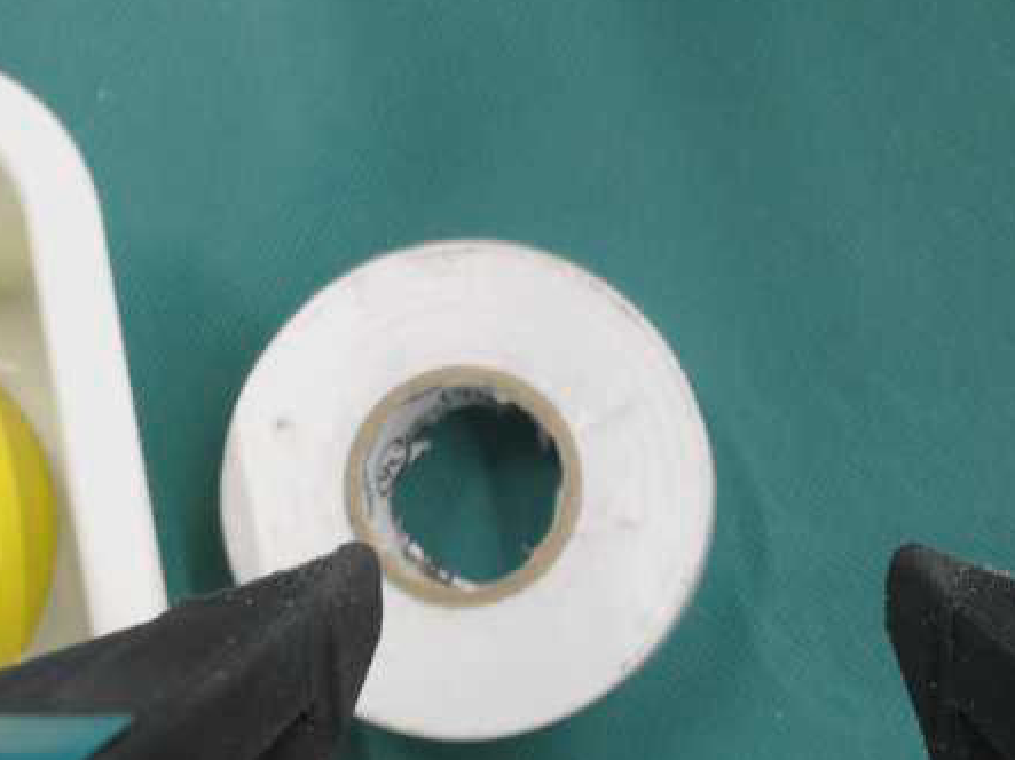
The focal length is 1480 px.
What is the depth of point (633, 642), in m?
0.222
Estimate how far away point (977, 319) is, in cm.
23.9
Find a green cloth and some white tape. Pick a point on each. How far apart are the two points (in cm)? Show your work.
Green cloth: at (981, 257), depth ≈ 24.0 cm
White tape: at (431, 328), depth ≈ 23.0 cm
Gap across the image ≈ 8.9 cm
Depth gap = 24.0 - 23.0 = 1.0 cm
Distance = sqrt(gap across the image^2 + depth gap^2) = sqrt(8.9^2 + 1.0^2) = 9.0 cm
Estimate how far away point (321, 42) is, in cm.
25.7
